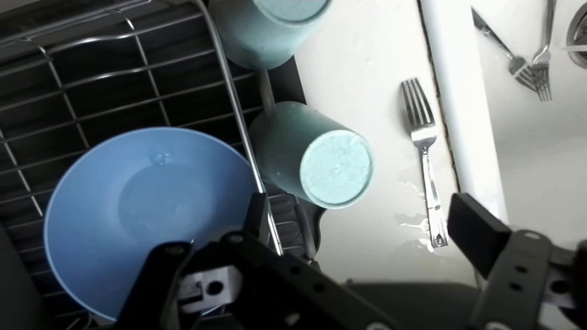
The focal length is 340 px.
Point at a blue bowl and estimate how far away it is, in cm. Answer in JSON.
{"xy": [157, 188], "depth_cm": 32.5}
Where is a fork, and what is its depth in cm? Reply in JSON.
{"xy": [420, 117], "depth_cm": 35.5}
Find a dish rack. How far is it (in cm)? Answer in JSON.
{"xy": [121, 69], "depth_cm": 32.8}
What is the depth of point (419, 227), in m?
0.403
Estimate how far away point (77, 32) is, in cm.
31.2
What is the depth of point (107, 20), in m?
0.312
